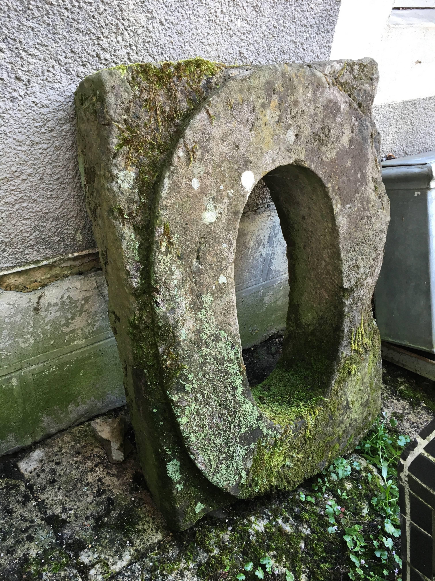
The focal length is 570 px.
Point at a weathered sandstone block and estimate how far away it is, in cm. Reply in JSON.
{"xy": [187, 264], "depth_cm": 94.5}
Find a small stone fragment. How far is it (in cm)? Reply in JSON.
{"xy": [112, 438], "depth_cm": 117.6}
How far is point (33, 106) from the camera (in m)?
0.99
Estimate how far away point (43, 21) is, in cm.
95.4
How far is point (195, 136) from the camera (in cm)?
92.2
